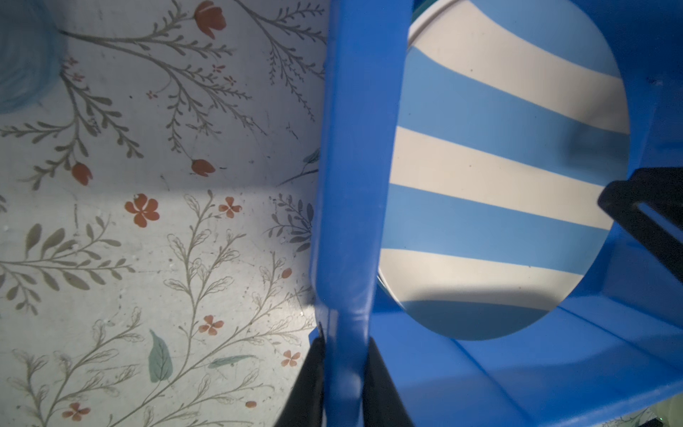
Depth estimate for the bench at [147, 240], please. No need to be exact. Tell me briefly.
14 centimetres.
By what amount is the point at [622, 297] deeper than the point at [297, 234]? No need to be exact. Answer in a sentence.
The point at [622, 297] is 9 centimetres farther back.
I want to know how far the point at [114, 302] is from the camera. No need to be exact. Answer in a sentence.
The point at [114, 302] sits about 14 centimetres away.
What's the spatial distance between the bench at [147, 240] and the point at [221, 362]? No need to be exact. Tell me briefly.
Around 9 centimetres.
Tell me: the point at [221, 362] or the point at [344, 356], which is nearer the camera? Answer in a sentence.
The point at [344, 356] is the nearer one.
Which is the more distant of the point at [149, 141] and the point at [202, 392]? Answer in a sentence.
It's the point at [202, 392].
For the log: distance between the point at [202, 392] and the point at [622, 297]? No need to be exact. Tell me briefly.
Estimated: 40 centimetres.
